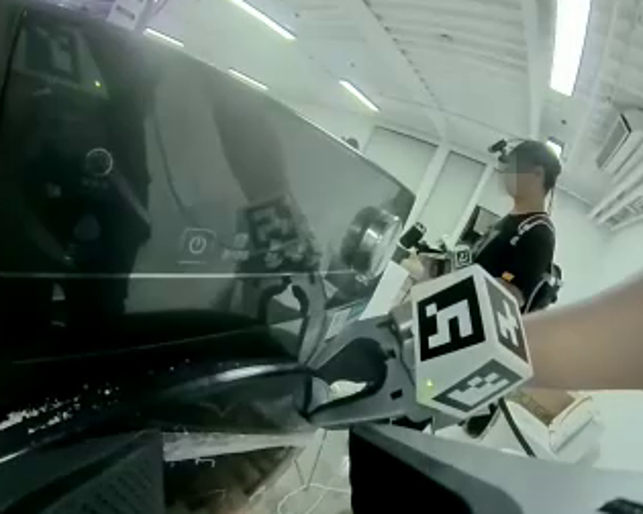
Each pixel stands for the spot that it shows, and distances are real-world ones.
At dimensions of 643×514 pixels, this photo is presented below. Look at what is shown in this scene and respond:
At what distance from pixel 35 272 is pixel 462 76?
4.162m

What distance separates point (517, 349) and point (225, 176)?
21.2 centimetres

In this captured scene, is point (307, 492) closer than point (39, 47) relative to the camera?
No

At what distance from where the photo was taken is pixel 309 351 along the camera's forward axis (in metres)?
0.319

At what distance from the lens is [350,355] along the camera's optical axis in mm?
297

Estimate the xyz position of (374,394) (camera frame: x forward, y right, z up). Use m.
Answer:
(0.256, 0.049, -0.118)

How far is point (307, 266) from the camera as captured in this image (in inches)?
9.23

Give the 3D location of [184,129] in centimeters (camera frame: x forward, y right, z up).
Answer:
(11.2, -5.3, 5.3)

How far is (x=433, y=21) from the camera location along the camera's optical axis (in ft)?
8.270

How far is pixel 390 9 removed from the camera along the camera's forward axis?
102.35 inches

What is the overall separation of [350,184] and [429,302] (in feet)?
0.352

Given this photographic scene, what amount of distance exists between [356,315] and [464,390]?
19.7 cm

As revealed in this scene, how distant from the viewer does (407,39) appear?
3.038m

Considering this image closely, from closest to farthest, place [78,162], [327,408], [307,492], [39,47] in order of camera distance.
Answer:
[39,47]
[78,162]
[327,408]
[307,492]

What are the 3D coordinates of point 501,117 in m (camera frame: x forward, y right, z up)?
(3.634, 2.304, 1.757)

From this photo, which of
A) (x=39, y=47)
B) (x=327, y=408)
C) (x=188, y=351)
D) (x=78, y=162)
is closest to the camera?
(x=39, y=47)

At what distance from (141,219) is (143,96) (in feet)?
0.161

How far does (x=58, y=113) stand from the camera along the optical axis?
7.2 cm

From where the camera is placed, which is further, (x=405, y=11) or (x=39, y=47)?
(x=405, y=11)

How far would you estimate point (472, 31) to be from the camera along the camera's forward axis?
2.399m

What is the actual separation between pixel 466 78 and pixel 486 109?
0.596 metres

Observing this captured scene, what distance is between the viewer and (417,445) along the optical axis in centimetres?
7.2

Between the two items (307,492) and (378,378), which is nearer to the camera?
(378,378)
